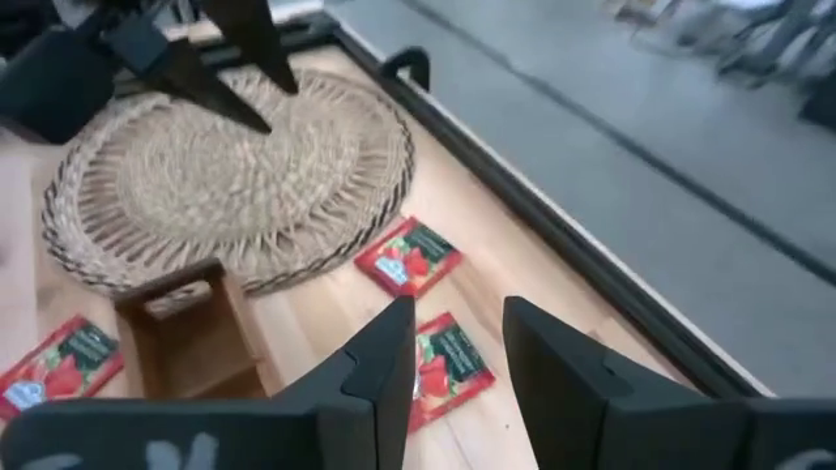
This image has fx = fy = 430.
<question>If the image were displayed upside down on a monitor, which of the red strawberry sachet at (x=408, y=261) or the red tea sachet at (x=453, y=376) would a viewer see further down the screen?</question>
<answer>the red strawberry sachet</answer>
<question>If you spun the picture half a turn, which of the red strawberry sachet at (x=408, y=261) or the red tea sachet at (x=453, y=376) would sit higher in the frame?</question>
<answer>the red tea sachet</answer>
